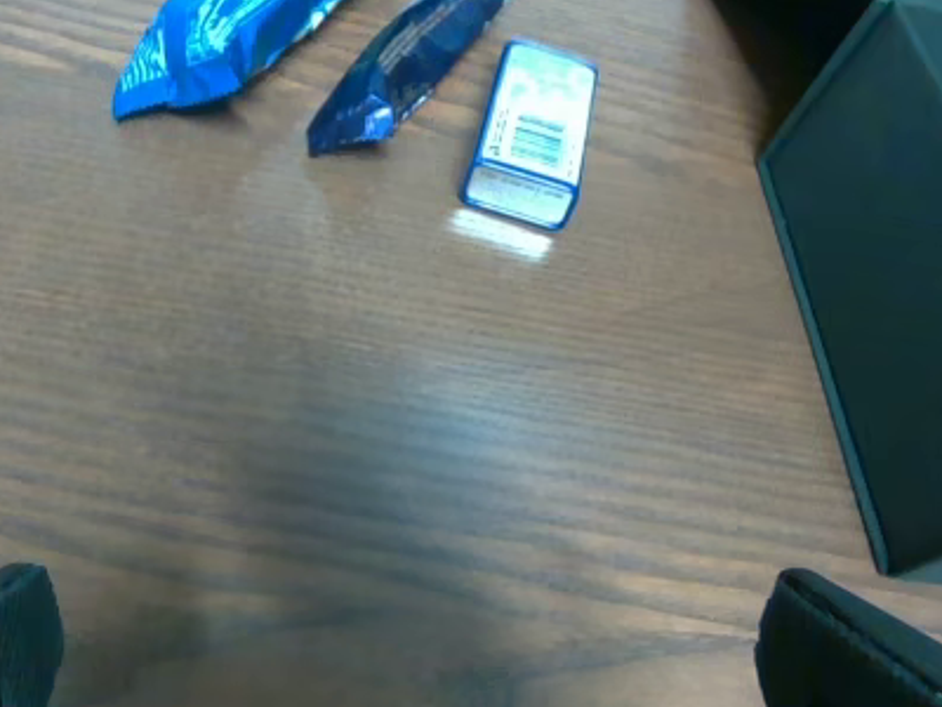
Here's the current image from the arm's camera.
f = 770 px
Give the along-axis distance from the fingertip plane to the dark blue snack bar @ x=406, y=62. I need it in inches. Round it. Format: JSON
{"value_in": 9}

